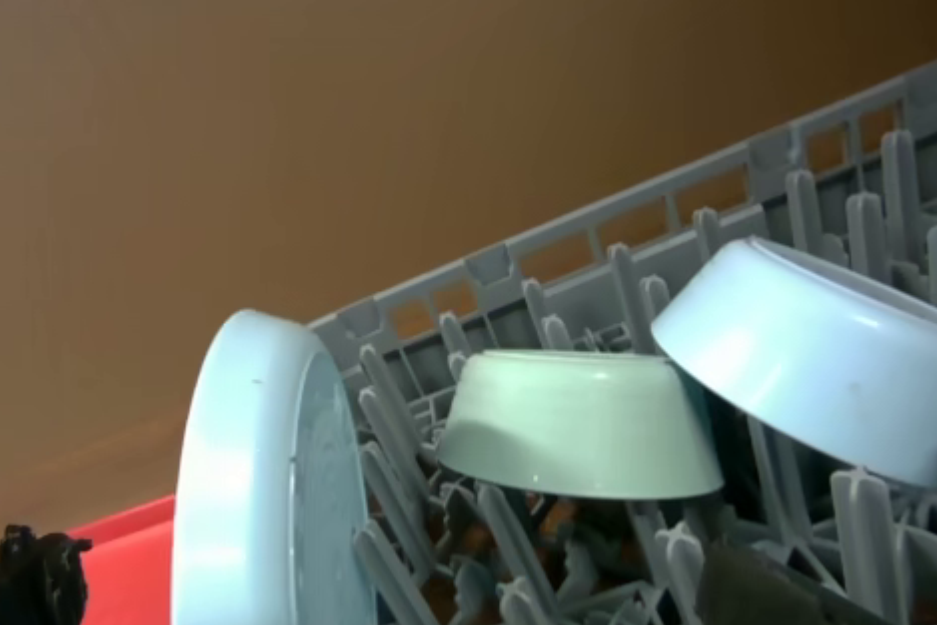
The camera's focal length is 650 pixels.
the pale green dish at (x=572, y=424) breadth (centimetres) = 5.2
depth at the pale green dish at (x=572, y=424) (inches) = 9.4
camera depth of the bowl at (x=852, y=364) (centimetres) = 21.1
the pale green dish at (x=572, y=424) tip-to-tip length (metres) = 0.102
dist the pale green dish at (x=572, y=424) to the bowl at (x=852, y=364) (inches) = 3.6
